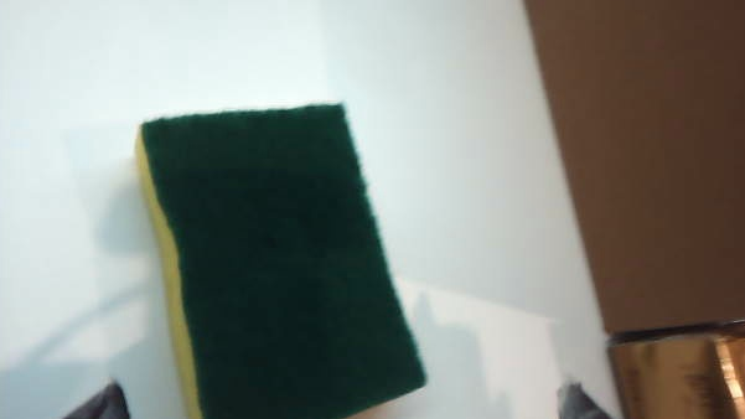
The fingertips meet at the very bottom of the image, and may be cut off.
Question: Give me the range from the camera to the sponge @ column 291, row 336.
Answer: Its depth is about 6.6 inches.

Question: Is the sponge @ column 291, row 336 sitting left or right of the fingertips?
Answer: I'd say left.

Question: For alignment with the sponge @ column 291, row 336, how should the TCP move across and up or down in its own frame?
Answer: Go 0.9 inches to the left and 1.7 inches down.

